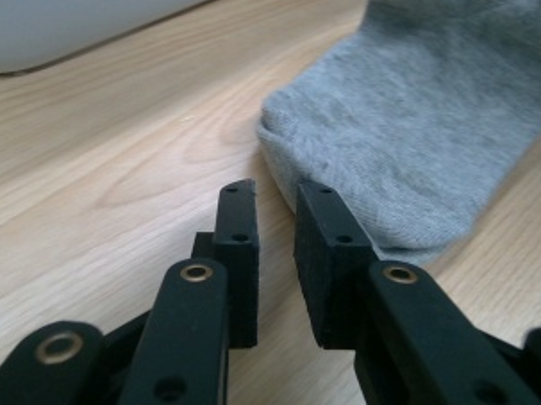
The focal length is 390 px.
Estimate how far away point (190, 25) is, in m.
0.168
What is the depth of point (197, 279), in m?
0.067
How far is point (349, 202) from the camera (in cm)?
10.3
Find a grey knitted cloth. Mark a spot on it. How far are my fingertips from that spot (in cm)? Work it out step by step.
Where the fingertips would meet: at (270, 216), depth: about 11.4 cm
Grey knitted cloth: at (406, 122), depth: about 13.5 cm
Forward = object depth - fingertip depth = 13.5 - 11.4 = 2.1 cm
Right of the fingertips: about 4.9 cm
Down from the fingertips: about -3.2 cm
Straight-line distance = sqrt(forward^2 + right^2 + down^2) = sqrt(2.1^2 + 4.9^2 + (-3.2)^2) = 6.2 cm
